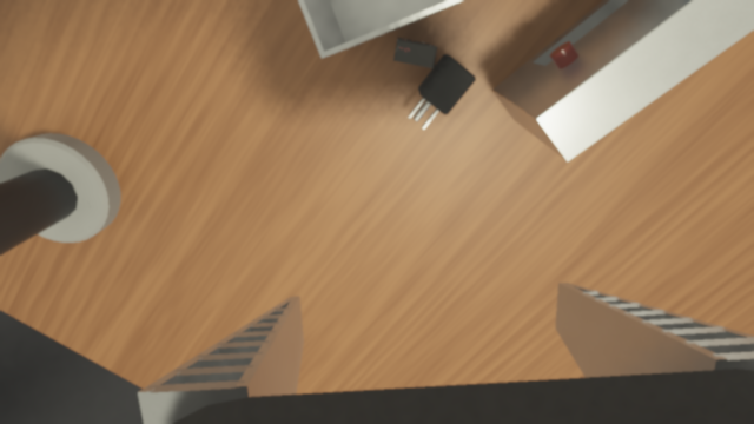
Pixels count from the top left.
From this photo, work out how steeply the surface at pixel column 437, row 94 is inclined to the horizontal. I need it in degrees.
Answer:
0 deg.
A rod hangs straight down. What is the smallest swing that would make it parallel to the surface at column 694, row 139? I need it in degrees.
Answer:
90 deg.
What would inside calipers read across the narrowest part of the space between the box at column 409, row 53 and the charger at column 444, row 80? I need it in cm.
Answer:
0.8 cm.
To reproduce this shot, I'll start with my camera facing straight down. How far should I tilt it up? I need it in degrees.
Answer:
22 deg.
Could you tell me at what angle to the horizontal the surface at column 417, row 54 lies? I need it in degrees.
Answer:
0 deg.
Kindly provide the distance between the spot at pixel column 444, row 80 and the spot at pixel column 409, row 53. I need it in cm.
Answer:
5.4 cm.
